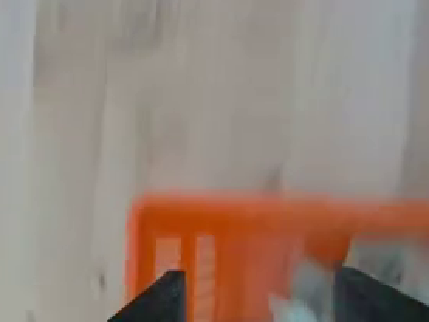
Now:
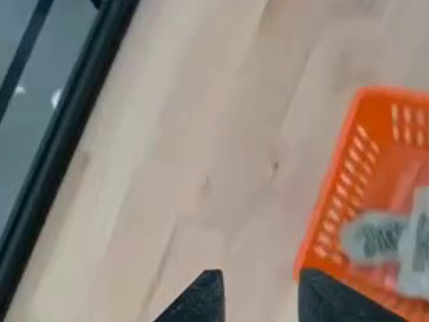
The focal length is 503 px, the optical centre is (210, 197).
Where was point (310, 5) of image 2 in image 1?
[86, 47]
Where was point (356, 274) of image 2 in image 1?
out of view
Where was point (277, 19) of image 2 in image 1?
[53, 75]
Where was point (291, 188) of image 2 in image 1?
hidden
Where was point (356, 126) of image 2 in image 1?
[152, 253]
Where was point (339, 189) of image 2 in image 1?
out of view
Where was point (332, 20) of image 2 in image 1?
[117, 63]
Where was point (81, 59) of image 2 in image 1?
out of view
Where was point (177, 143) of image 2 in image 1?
out of view
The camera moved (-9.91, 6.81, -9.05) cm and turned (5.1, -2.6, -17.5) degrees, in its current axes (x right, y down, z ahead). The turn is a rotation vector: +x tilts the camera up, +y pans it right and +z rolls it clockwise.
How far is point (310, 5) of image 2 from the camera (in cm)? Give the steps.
Same point in image 1: (86, 47)
Lens distortion: small
Corrected for the turn = (86, 47) rotated by (-5.1, 2.6, 17.5) degrees = (155, 69)
Parallax in x = 155 - 310 = -155 px
Pixels from centre = 155 - 210 = -55 px
Depth = (focal length * move right - pixels from centre * move ahead) / parallax = (503 * (-9.91) - (-55) * (-9.05)) / (-155) = (-4984.73 - 497.75) / (-155) = -5482.48 / (-155) = 35.4 cm
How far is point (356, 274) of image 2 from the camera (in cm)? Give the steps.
Same point in image 1: out of view, so can't triangulate
Depth by eye ≈ 28.8 cm
